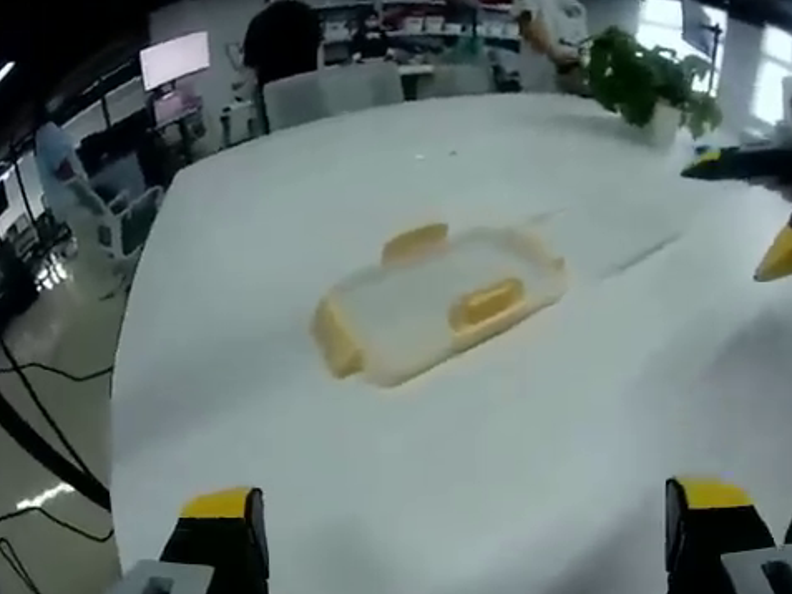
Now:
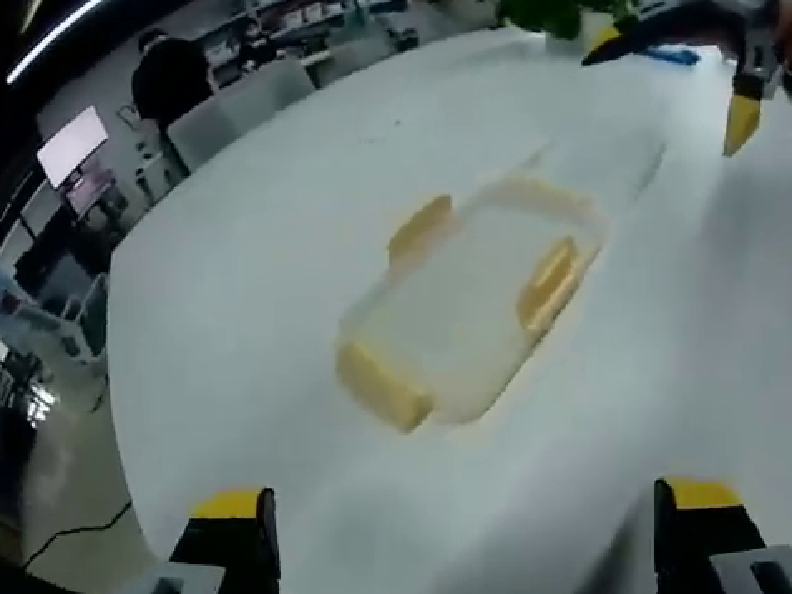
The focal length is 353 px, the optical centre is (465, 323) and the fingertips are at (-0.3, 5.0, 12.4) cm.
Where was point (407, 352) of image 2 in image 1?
[365, 324]
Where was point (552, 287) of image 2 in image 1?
[488, 312]
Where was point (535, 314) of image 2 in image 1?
[466, 327]
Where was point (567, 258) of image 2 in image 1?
[508, 294]
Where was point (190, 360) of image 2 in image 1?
[204, 280]
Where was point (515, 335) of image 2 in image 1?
[448, 340]
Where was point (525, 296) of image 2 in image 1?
[456, 308]
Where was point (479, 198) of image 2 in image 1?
[473, 233]
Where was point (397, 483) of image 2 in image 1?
[312, 411]
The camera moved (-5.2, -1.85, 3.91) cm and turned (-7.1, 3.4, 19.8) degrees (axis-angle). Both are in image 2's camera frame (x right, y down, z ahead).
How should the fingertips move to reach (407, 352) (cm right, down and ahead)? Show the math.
Match in image 1: (365, 324)
Lens distortion: small
With the camera's turn undone = (365, 324) rotated by (7.1, -3.4, -19.8) degrees = (341, 319)
Shift in x = 341 - 407 = -66 px
Pixels from centre = 341 - 465 = -124 px
Depth = (focal length * move right - pixels from centre * move ahead) / shift = (353 * (-5.2) - (-124) * 3.91) / (-66) = (-1835.6 - (-484.84)) / (-66) = -1350.76 / (-66) = 20.5 cm
Right of the camera = (x - centre x) * depth / focal length = (407 - 465) * 20.5 / 353 = -3.4 cm
Down from the camera = (y - centre y) * depth / focal length = (352 - 323) * 20.5 / 353 = 1.7 cm
From the fingertips = (right, down, depth) - fingertips = (-3.4, 1.7, 20.5) - (-0.3, 5.0, 12.4) = (-3.1, -3.3, 8.1) cm
Would closing now pinch that exact spot? no
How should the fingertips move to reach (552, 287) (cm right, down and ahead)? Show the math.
Match in image 1: (488, 312)
Lens distortion: small
With the camera's turn undone = (488, 312) rotated by (7.1, -3.4, -19.8) degrees = (455, 265)
Shift in x = 455 - 552 = -97 px
Pixels from centre = 455 - 465 = -10 px
Depth = (focal length * move right - pixels from centre * move ahead) / shift = (353 * (-5.2) - (-10) * 3.91) / (-97) = (-1835.6 - (-39.1)) / (-97) = -1796.5 / (-97) = 18.5 cm
Right of the camera = (x - centre x) * depth / focal length = (552 - 465) * 18.5 / 353 = 4.6 cm
Down from the camera = (y - centre y) * depth / focal length = (287 - 323) * 18.5 / 353 = -1.9 cm
From the fingertips = (right, down, depth) - fingertips = (4.6, -1.9, 18.5) - (-0.3, 5.0, 12.4) = (4.9, -6.9, 6.1) cm
Would closing now pinch that exact spot? no
